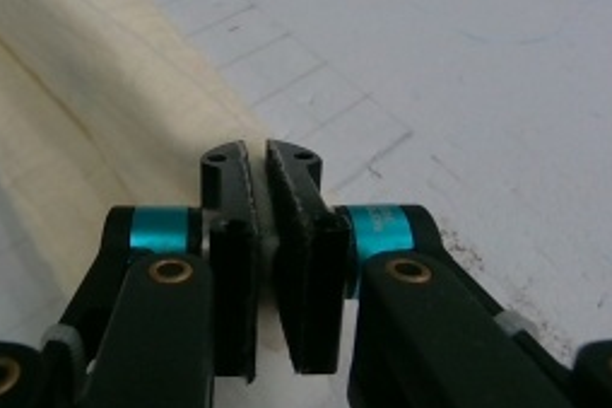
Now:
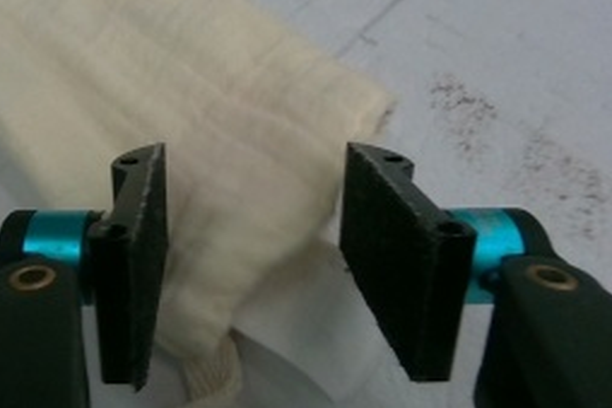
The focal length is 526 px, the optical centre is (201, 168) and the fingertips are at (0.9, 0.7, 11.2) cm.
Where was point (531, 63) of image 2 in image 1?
[522, 220]
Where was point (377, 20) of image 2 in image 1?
[385, 153]
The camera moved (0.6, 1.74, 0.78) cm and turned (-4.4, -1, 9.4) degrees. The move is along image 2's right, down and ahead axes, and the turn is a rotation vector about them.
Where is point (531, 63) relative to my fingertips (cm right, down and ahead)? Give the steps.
In image 1: (522, 220)
Lens distortion: small
With the camera's turn undone = (522, 220) rotated by (4.4, 1, -9.4) degrees = (535, 126)
Disparity in y = 126 - 63 = 63 px
Pixels from centre = 126 - 168 = -42 px
Depth = (focal length × move down - pixels from centre × move ahead) / disparity = (526 × 1.74 - (-42) × 0.78) / 63 = (915.24 - (-32.76)) / 63 = 948 / 63 = 15.0 cm
Right of the camera = (x - centre x) × depth / focal length = (531 - 201) × 15.0 / 526 = 9.4 cm
Down from the camera = (y - centre y) × depth / focal length = (63 - 168) × 15.0 / 526 = -3.0 cm
From the fingertips = (right, down, depth) - fingertips = (9.4, -3.0, 15.0) - (0.9, 0.7, 11.2) = (8.5, -3.7, 3.8) cm
Would closing now pinch that exact spot? no
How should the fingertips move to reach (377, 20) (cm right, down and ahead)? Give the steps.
In image 1: (385, 153)
Lens distortion: small
With the camera's turn undone = (385, 153) rotated by (4.4, 1, -9.4) degrees = (388, 81)
Disparity in y = 81 - 20 = 61 px
Pixels from centre = 81 - 168 = -87 px
Depth = (focal length × move down - pixels from centre × move ahead) / disparity = (526 × 1.74 - (-87) × 0.78) / 61 = (915.24 - (-67.86)) / 61 = 983.1 / 61 = 16.1 cm
Right of the camera = (x - centre x) × depth / focal length = (377 - 201) × 16.1 / 526 = 5.4 cm
Down from the camera = (y - centre y) × depth / focal length = (20 - 168) × 16.1 / 526 = -4.5 cm
From the fingertips = (right, down, depth) - fingertips = (5.4, -4.5, 16.1) - (0.9, 0.7, 11.2) = (4.5, -5.2, 4.9) cm
Would closing now pinch that exact spot? no
